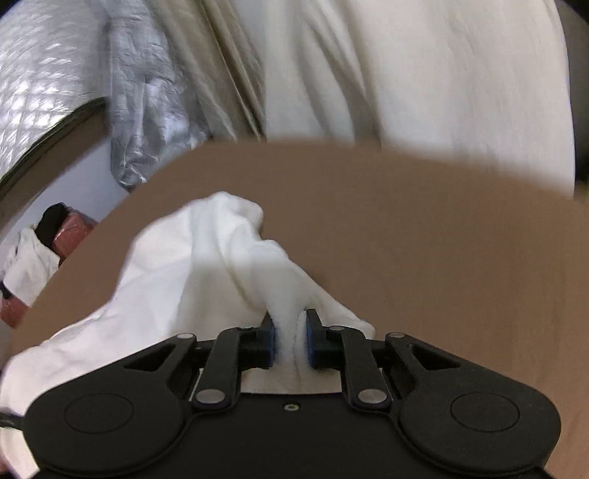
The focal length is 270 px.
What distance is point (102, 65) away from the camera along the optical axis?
1.925 feet

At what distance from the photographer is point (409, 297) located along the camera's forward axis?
236mm

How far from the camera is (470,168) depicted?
12.93 inches

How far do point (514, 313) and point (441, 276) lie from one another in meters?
0.086

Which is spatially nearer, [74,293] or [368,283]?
[368,283]

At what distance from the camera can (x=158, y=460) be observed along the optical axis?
0.122 ft

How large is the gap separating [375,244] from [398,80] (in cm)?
43.8

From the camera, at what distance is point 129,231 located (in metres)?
0.473

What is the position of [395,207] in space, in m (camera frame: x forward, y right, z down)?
(0.319, 0.127, -0.059)

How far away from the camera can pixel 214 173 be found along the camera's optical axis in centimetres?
51.9

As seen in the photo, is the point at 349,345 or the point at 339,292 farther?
the point at 339,292

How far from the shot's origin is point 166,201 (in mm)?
503

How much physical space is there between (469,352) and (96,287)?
1.741 ft

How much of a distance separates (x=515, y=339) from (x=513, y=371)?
0.098 ft

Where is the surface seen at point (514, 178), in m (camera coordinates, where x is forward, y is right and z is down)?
(0.292, 0.325, -0.112)

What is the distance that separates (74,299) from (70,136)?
29.54 inches

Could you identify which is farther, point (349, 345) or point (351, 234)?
point (351, 234)

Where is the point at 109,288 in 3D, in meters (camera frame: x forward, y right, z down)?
(0.373, -0.299, 0.055)

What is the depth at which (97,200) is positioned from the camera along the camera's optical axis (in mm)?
882

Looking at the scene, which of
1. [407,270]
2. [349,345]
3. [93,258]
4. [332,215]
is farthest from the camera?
[93,258]

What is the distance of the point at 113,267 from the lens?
41.0 cm

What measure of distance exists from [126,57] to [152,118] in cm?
30.9

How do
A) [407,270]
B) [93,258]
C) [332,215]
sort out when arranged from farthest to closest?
1. [93,258]
2. [332,215]
3. [407,270]
